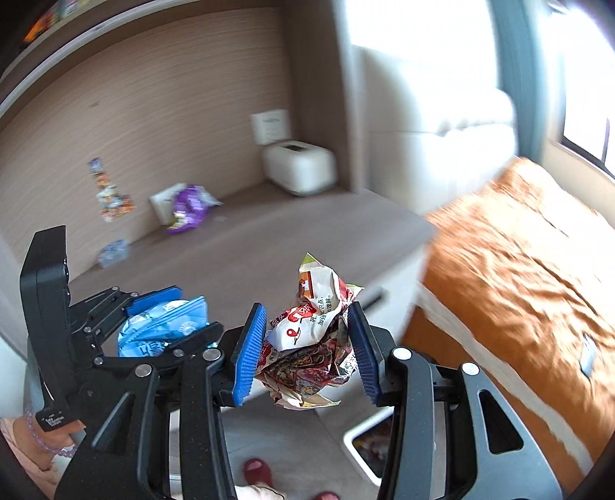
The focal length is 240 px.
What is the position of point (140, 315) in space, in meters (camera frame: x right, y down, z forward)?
(-0.131, 0.048, 0.148)

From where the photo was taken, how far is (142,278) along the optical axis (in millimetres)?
348

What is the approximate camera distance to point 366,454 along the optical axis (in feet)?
1.569

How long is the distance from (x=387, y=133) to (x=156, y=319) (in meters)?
0.644

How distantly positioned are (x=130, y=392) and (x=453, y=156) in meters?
0.924

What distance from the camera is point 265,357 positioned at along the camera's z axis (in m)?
0.115

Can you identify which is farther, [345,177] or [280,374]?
[345,177]

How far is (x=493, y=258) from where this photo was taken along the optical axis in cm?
60.4

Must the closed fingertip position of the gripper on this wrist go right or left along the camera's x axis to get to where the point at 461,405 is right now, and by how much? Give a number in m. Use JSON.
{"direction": "right", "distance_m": 0.048}

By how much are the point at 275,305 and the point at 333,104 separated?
1.258 ft

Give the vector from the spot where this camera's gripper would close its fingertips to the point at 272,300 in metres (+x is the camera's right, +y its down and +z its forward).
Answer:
(-0.045, 0.021, 0.164)

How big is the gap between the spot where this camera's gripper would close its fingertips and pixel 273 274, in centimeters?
20.6

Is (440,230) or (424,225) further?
(440,230)

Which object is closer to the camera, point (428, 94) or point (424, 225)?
point (424, 225)

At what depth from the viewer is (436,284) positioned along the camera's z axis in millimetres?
620

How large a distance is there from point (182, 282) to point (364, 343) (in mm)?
328

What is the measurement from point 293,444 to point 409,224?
875mm

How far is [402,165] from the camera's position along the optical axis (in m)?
0.589

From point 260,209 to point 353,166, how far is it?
0.678ft

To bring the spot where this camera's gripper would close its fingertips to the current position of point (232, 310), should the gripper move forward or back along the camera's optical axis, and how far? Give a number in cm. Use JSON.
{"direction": "forward", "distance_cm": 15.7}

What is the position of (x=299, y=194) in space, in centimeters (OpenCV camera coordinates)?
(-1.7, -12.6, 48.8)

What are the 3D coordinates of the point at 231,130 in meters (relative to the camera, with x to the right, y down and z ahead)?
(-0.173, -0.284, 0.472)

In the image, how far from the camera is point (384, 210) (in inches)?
16.53

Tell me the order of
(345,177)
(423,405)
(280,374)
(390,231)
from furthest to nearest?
(345,177), (390,231), (280,374), (423,405)

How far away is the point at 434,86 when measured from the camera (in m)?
0.516

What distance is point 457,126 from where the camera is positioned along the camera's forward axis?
2.138 feet

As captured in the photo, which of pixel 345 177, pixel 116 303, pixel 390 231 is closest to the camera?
pixel 116 303
